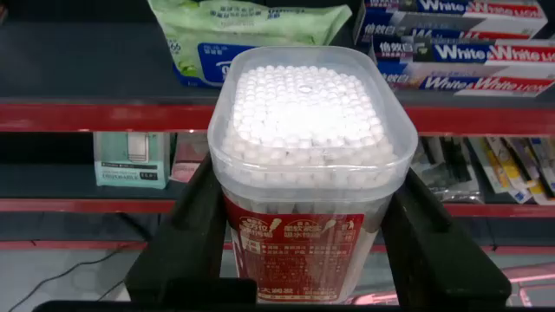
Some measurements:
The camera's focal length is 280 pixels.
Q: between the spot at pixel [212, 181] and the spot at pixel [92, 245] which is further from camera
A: The spot at pixel [92, 245].
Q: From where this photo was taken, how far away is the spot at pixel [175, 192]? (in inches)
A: About 29.1 inches.
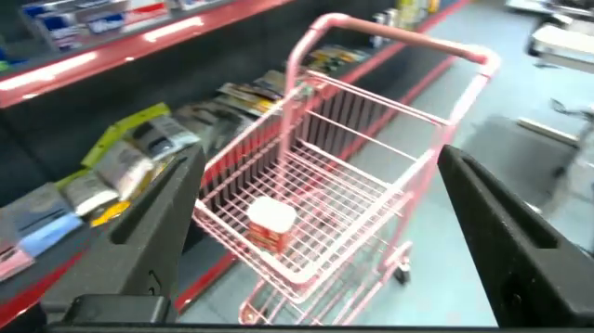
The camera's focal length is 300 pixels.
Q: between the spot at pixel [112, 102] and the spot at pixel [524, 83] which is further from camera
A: The spot at pixel [524, 83].
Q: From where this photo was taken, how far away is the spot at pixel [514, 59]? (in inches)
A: About 95.8 inches.
